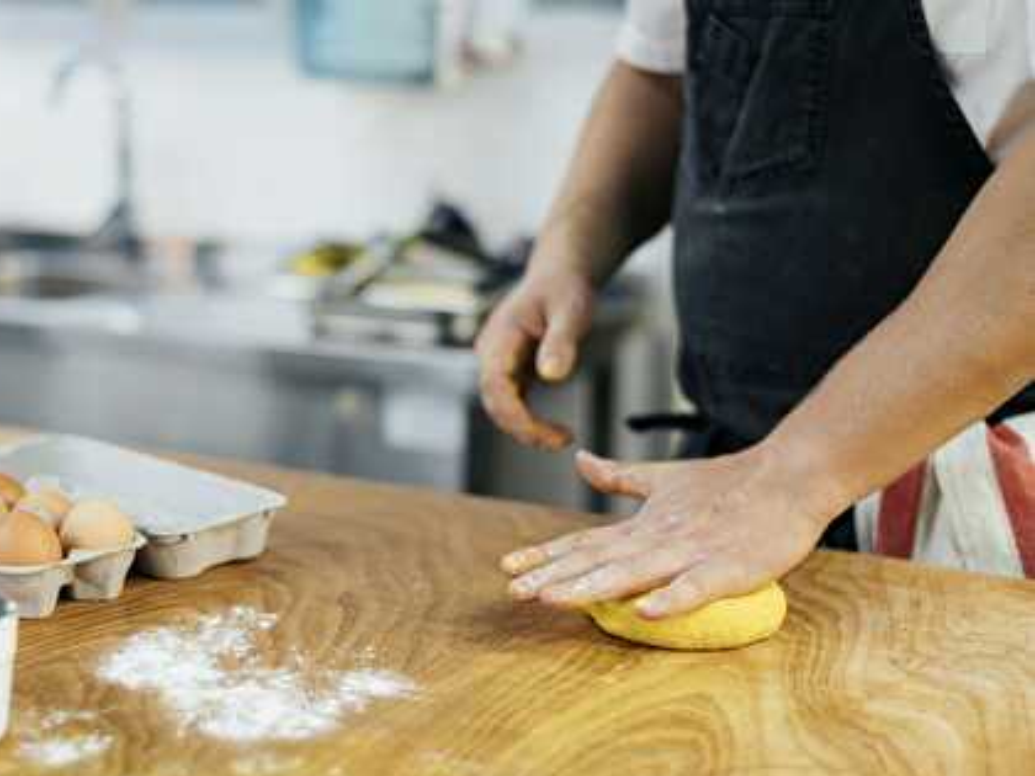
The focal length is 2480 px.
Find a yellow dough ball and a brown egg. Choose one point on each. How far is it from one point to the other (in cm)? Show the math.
Yellow dough ball: pixel (698, 624), depth ≈ 166.4 cm
Brown egg: pixel (23, 543), depth ≈ 168.3 cm
Difference in the image plane ≈ 45.9 cm
Depth difference = 168.3 − 166.4 = 1.9 cm
Distance = √(difference in the image plane² + depth difference²) = √(45.9² + 1.9²) = 45.9 cm
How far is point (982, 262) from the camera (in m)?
1.700
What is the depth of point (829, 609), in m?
1.753
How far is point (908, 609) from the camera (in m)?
1.750
